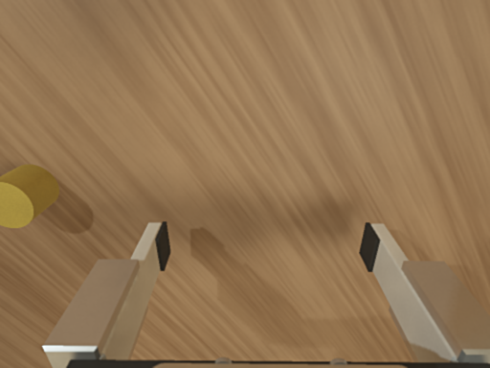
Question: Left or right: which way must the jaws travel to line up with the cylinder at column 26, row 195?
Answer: Left.

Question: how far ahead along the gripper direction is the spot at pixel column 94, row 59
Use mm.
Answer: ~25 millimeters.

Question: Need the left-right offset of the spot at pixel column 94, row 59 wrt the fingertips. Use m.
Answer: 0.087 meters left.

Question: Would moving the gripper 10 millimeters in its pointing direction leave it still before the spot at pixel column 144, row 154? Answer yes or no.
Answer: Yes.

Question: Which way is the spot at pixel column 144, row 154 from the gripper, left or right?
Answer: Left.

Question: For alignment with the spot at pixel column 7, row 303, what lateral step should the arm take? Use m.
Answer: 0.184 meters left.

